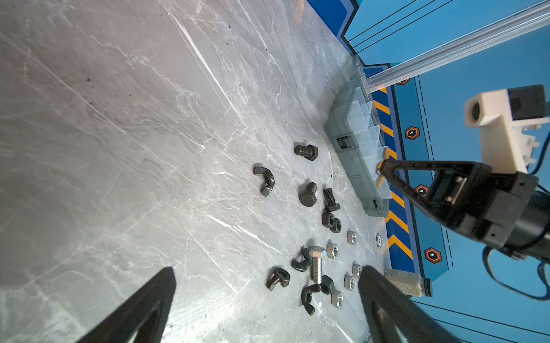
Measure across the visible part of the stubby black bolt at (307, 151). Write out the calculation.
Real size ~ 4.3 cm
Edges: (295, 146), (318, 155)
Size in the image = sqrt((318 - 295)**2 + (155 - 146)**2) = 25 px
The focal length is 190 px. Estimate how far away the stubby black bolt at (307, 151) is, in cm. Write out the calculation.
Depth = focal length * real size / size in the image = 190 * 4.3 / 25 = 32.7 cm
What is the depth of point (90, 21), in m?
0.148
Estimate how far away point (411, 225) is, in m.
0.679
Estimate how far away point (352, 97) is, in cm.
42.3
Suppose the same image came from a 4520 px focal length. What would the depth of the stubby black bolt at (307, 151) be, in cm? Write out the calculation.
Depth = focal length * real size / size in the image = 4520 * 4.3 / 25 = 777.4 cm
